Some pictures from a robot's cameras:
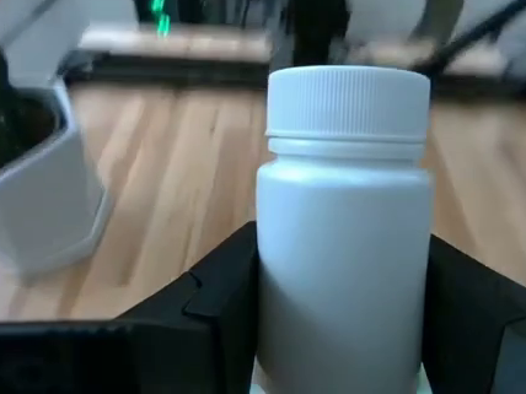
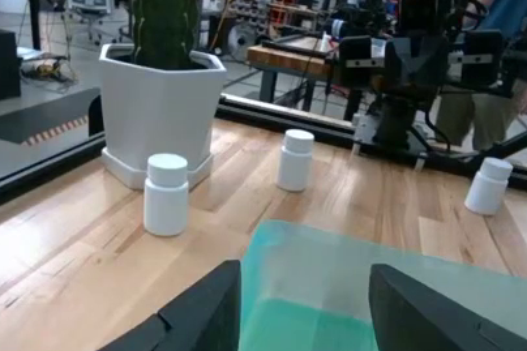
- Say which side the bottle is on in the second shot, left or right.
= left
